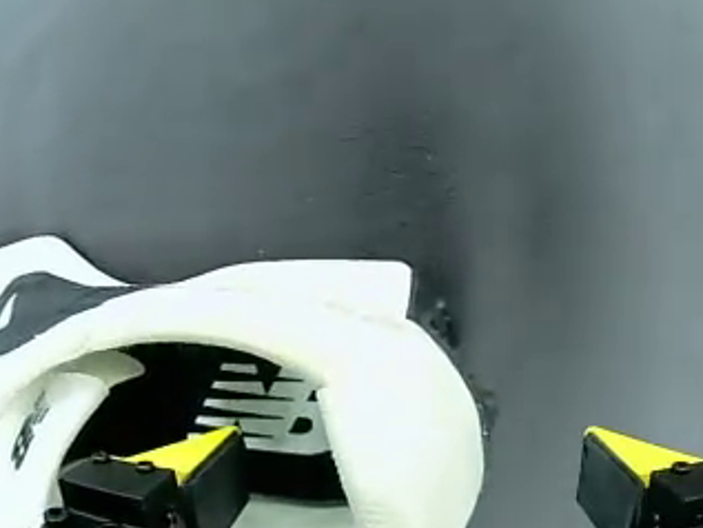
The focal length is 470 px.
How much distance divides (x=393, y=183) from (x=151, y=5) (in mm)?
138

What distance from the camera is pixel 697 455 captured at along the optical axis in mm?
173

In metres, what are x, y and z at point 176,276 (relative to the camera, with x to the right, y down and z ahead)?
(-0.071, 0.005, 0.180)

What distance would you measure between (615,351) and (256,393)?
5.68 inches

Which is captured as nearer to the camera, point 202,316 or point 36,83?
point 202,316

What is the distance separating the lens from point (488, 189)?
173mm

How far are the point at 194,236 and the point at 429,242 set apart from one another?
0.092m

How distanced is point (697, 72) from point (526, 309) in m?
0.146

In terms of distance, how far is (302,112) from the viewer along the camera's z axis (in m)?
0.175

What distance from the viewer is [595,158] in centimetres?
17.0

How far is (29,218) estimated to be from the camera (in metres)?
0.182

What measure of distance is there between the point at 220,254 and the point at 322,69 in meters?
0.082

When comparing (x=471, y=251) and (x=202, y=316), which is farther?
(x=471, y=251)

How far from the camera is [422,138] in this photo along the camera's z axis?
173mm

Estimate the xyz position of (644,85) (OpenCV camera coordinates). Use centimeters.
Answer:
(12.7, -8.0, 16.7)

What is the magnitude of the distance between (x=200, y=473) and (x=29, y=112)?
0.641ft

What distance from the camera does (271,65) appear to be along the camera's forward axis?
17.4 centimetres

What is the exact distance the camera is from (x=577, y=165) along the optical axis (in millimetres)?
170

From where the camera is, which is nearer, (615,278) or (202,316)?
(202,316)

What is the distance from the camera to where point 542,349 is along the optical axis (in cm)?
17.4

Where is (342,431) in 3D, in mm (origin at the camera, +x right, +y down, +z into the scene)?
(-2, 30, 81)
